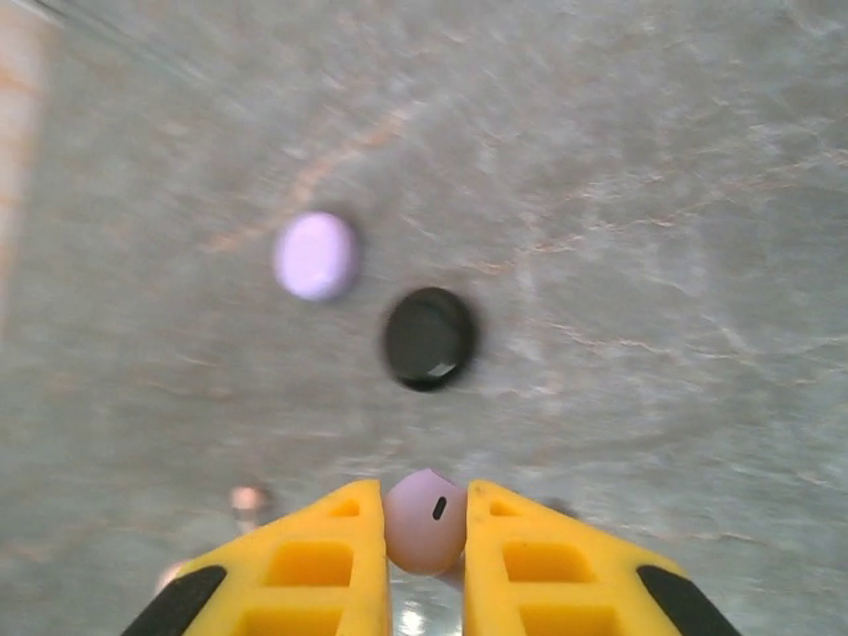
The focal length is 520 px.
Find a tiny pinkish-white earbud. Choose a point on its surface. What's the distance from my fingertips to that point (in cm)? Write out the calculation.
Where the fingertips would meet: at (431, 508), depth: about 9.3 cm
Tiny pinkish-white earbud: at (422, 514), depth: about 8.8 cm
Forward = object depth - fingertip depth = 8.8 - 9.3 = -0.5 cm
Right of the fingertips: about -0.2 cm
Down from the fingertips: about -0.1 cm
Total distance = sqrt(forward^2 + right^2 + down^2) = sqrt((-0.5)^2 + (-0.2)^2 + (-0.1)^2) = 0.5 cm
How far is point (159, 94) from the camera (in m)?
0.433
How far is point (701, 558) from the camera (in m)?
0.182
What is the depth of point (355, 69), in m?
0.310
